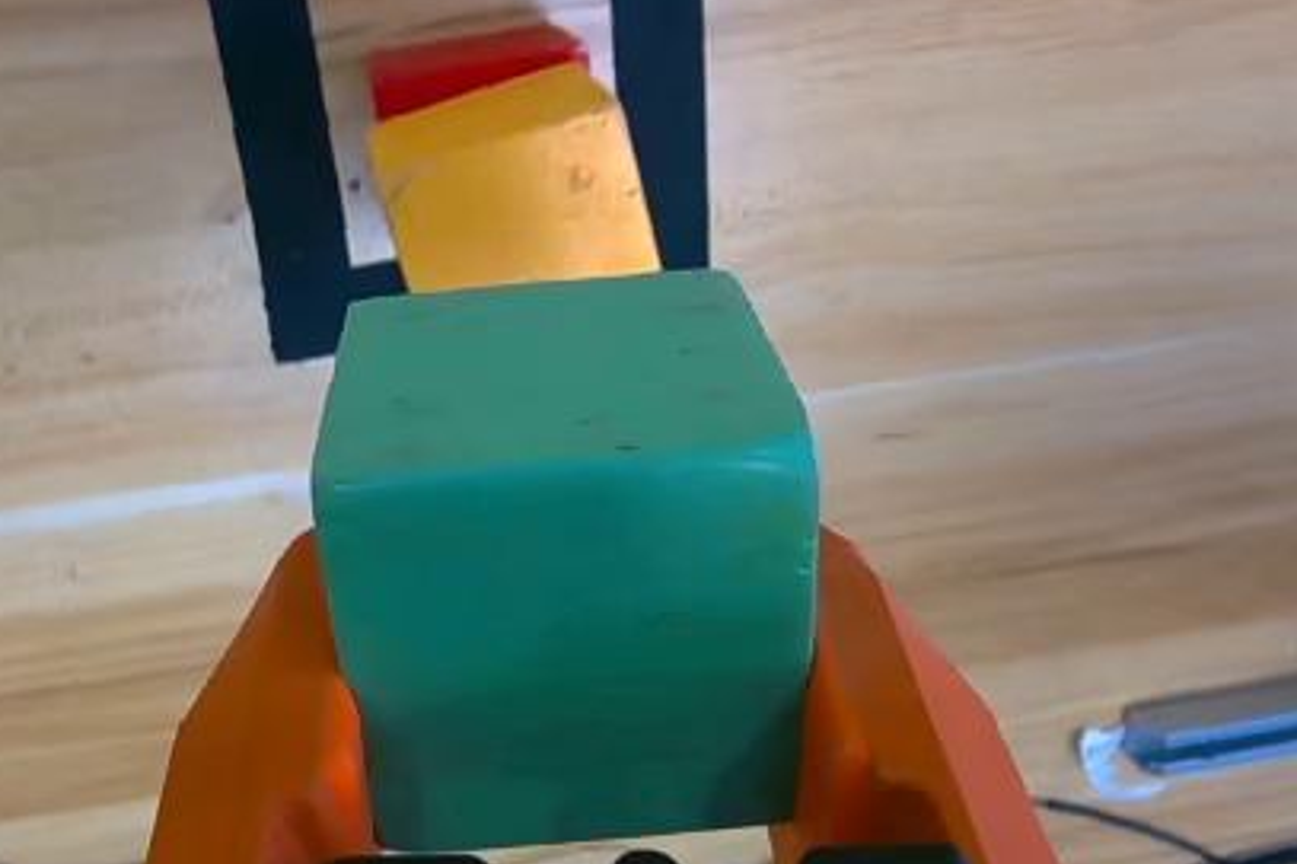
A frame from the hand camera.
(1) the green cube at (568, 549) vs the yellow cube at (521, 199), which is further away
Answer in a sentence.
Solution: Of the green cube at (568, 549) and the yellow cube at (521, 199), the one with the larger depth is the yellow cube.
(2) How wide do my fingers need to spread to hold the green cube at (568, 549)? (in cm) Roughly is fine. Answer in a sentence.
Solution: The green cube at (568, 549) measures 4 centimetres across.
(3) Need depth of the black tape rectangular block at (250, 103) from the camera. (in cm) Roughly is fine. Answer in a sentence.
Solution: Looking through the camera, the black tape rectangular block at (250, 103) is about 26 centimetres away.
(4) how far is it the yellow cube at (521, 199) to the green cube at (568, 549)
(in cm) Roughly is fine. Answer in a sentence.
Solution: The direct distance between the yellow cube at (521, 199) and the green cube at (568, 549) works out to 11 centimetres.
